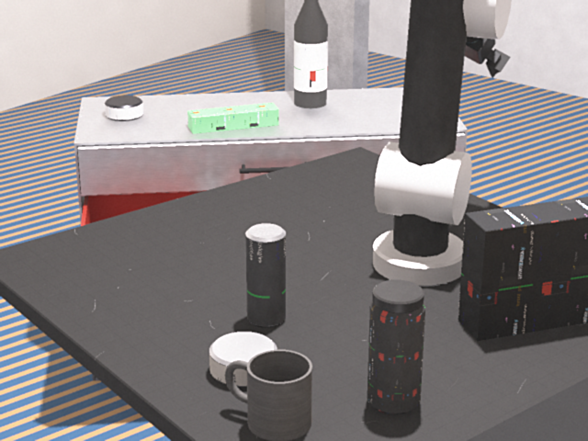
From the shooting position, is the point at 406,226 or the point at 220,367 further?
the point at 406,226

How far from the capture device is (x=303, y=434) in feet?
4.477

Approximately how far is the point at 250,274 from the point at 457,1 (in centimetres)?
46.4

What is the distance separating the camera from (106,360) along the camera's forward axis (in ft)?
4.974

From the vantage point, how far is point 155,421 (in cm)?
142.2

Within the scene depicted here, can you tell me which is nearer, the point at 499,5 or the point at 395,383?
the point at 395,383

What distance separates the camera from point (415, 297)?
1.351 meters

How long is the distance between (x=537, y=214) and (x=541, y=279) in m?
0.087

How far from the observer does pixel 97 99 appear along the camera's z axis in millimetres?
2747

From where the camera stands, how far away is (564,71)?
464.6 centimetres

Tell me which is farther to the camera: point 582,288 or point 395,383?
point 582,288

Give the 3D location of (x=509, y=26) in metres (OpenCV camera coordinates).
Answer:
(0.864, -0.780, 4.737)

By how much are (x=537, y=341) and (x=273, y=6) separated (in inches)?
161.80

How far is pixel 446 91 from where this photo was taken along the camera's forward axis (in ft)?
5.371

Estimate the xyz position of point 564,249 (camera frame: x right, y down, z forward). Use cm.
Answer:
(35.5, 3.8, 154.8)

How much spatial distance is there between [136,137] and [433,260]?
3.280 feet

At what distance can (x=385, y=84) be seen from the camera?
4782 millimetres
